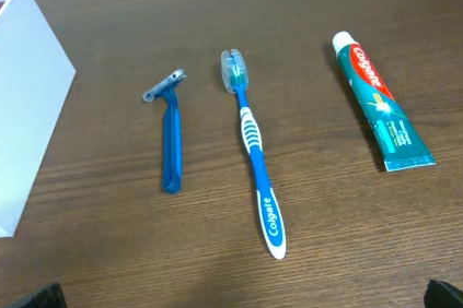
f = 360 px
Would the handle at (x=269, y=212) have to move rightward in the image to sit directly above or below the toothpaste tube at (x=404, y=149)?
yes
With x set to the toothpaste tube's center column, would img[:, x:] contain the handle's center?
no
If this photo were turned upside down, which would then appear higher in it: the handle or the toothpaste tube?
the handle
